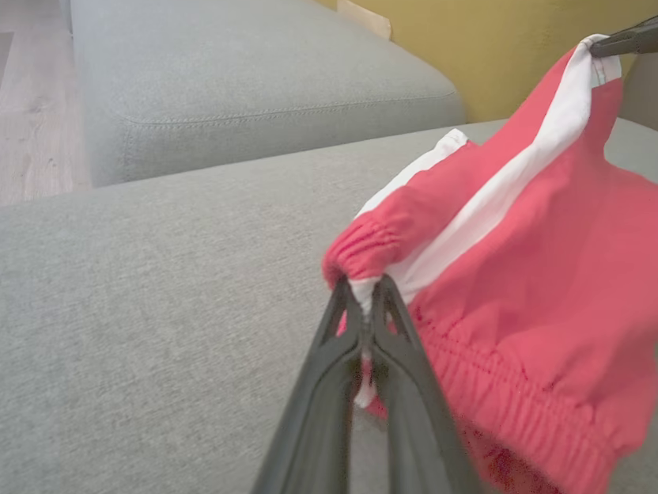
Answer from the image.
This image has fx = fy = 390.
Give me the depth of the yellow cushion located at x=475, y=22. Answer in a sentence. From the viewpoint of this photo, the yellow cushion located at x=475, y=22 is 24.9 inches away.
how far away is the surface at x=161, y=334 from the camera in this shot
Answer in a sentence. The distance between the lens and the surface at x=161, y=334 is 7.1 inches.
Tell me the distance from the viewpoint to the surface at x=17, y=106. Answer in a sentence. The scene depth at the surface at x=17, y=106 is 46.1 inches.
Of the surface at x=96, y=81 and the surface at x=207, y=383, which one is farther from the camera? Answer in a sentence. Comparing the surface at x=96, y=81 and the surface at x=207, y=383, the more distant object is the surface at x=96, y=81.
At what distance from the camera does the surface at x=482, y=127 appear? Answer in a sentence. The surface at x=482, y=127 sits 17.0 inches from the camera.
How far does the surface at x=66, y=143 lie from the point of view of this shot? Answer in a sentence. The z-distance from the camera to the surface at x=66, y=143 is 40.5 inches.
Estimate depth: the surface at x=15, y=49. Answer in a sentence. From the lens, the surface at x=15, y=49 is about 60.3 inches away.
